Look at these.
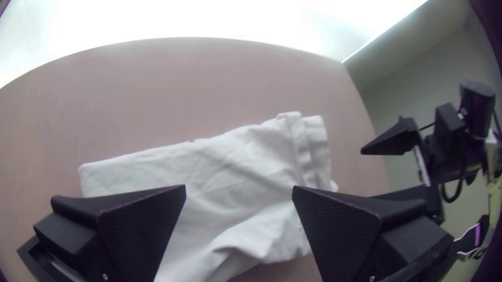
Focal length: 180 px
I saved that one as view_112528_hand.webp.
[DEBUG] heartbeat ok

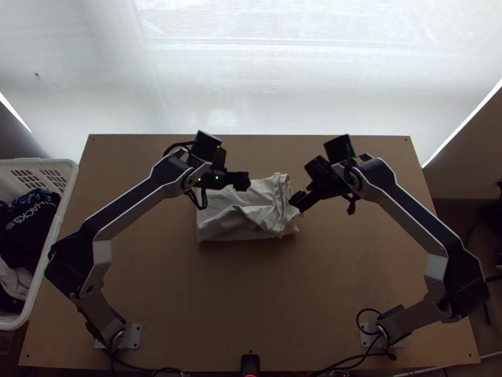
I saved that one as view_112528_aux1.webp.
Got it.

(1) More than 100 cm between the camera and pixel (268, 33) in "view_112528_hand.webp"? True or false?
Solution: False
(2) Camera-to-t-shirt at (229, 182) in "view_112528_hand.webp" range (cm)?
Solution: 17.5
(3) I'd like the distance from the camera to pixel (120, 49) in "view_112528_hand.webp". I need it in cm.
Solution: 23.4
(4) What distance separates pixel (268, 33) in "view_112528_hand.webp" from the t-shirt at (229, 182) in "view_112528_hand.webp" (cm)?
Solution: 52.6
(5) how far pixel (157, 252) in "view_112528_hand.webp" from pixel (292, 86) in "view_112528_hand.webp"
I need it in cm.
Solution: 39.4
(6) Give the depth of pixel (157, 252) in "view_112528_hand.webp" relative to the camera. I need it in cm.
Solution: 6.9
